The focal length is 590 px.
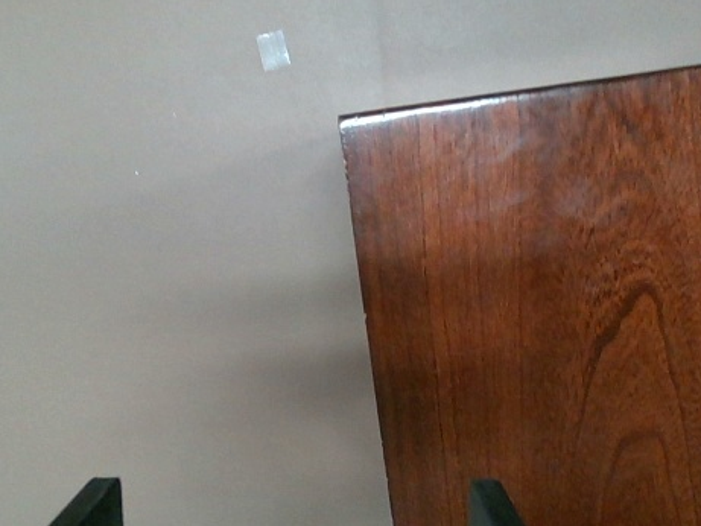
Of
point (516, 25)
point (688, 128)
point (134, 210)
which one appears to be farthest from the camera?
point (134, 210)

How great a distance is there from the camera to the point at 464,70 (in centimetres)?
51.0

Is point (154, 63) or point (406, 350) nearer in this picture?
point (406, 350)

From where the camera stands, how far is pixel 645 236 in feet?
1.07

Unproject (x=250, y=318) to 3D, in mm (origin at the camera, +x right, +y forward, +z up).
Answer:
(-95, 555, -53)

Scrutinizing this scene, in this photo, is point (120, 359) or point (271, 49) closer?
point (271, 49)

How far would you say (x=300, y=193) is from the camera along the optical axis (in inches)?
20.95

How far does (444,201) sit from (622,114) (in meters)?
0.10

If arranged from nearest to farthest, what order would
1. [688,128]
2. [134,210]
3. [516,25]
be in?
1. [688,128]
2. [516,25]
3. [134,210]

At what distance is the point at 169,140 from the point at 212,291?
0.14 m

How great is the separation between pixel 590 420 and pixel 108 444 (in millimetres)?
460

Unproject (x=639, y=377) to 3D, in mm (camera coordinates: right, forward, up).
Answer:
(166, 342, -66)

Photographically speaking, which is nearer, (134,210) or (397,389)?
(397,389)

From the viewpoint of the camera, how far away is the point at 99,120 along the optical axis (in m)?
0.52

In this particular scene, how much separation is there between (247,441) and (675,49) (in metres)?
0.52

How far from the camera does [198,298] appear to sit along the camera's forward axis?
55.2cm

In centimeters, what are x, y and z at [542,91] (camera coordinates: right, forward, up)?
(10.1, 31.4, 9.0)

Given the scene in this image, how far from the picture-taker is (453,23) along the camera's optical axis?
50.3 centimetres

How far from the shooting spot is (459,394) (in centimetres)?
34.5

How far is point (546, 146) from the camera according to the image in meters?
0.32

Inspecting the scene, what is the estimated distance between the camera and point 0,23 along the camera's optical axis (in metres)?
0.51

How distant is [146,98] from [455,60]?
272 mm

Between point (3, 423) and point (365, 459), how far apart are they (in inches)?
14.49
